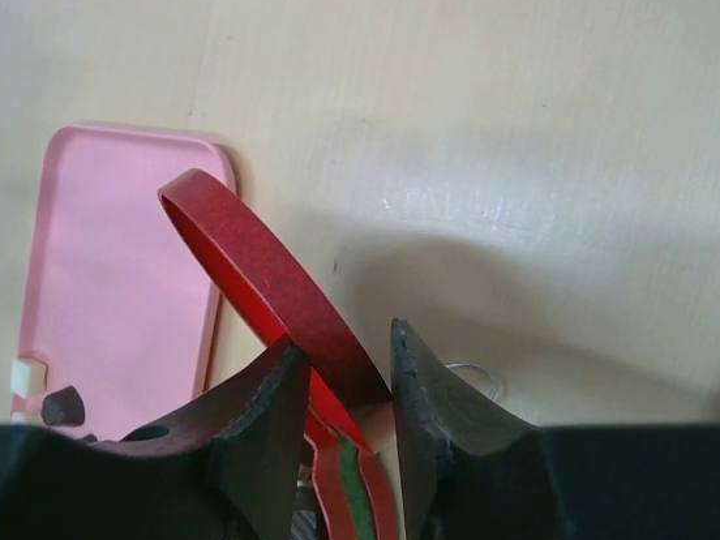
Estimate how far from the lens the point at 46,171 is. Report lengths in m. Roughly is fine. 0.41m
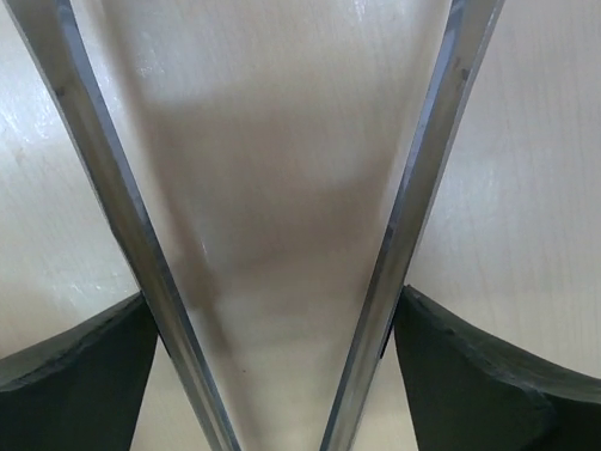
Estimate how far from the lens the point at 28,317 is. Report lengths in m. Roughly is fine. 0.15m
